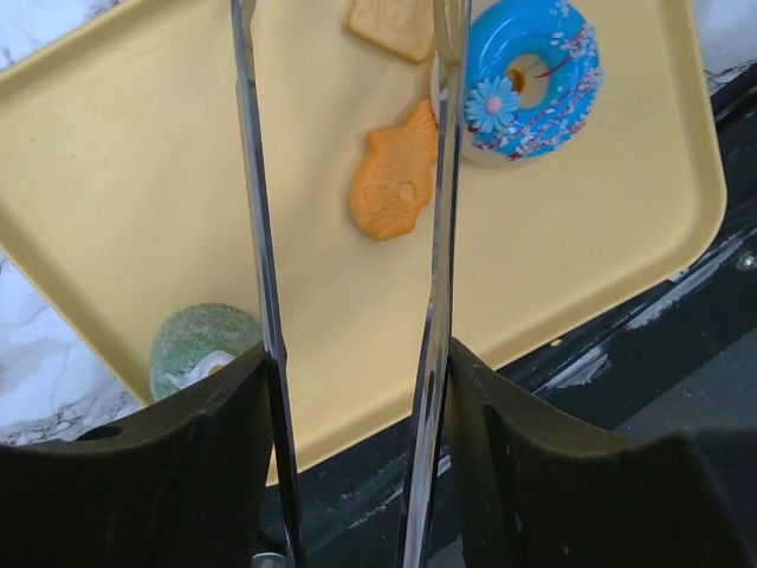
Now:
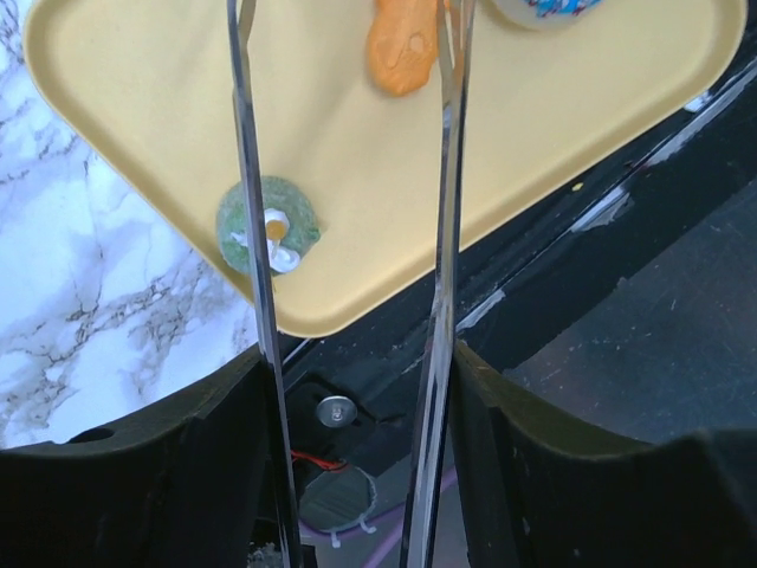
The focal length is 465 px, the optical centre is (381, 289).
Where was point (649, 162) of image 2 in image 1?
[629, 326]
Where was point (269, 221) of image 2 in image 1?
[214, 366]
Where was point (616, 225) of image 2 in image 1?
[593, 385]
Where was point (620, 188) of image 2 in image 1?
[598, 348]
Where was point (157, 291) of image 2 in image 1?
[65, 420]
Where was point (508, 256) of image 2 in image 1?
hidden
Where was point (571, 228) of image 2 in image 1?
[547, 385]
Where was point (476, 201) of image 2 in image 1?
hidden
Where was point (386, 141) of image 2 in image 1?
[360, 281]
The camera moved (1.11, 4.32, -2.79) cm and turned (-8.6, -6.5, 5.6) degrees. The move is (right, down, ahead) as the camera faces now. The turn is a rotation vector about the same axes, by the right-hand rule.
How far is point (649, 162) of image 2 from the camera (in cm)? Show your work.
In image 1: (629, 326)
Lens distortion: small
With the camera's turn undone = (629, 326) rotated by (8.6, 6.5, -5.6) degrees = (702, 227)
Parallax in y = 227 - 162 = 65 px
Pixels from centre = 227 - 289 = -62 px
Depth = (focal length * move down - pixels from centre * move ahead) / parallax = (465 * 4.32 - (-62) * (-2.79)) / 65 = (2008.8 - 172.98) / 65 = 1835.82 / 65 = 28.2 cm
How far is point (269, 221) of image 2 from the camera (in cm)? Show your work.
In image 1: (214, 366)
Lens distortion: small
With the camera's turn undone = (214, 366) rotated by (8.6, 6.5, -5.6) degrees = (278, 307)
Parallax in y = 307 - 221 = 86 px
Pixels from centre = 307 - 289 = 18 px
Depth = (focal length * move down - pixels from centre * move ahead) / parallax = (465 * 4.32 - 18 * (-2.79)) / 86 = (2008.8 - (-50.22)) / 86 = 2059.02 / 86 = 23.9 cm
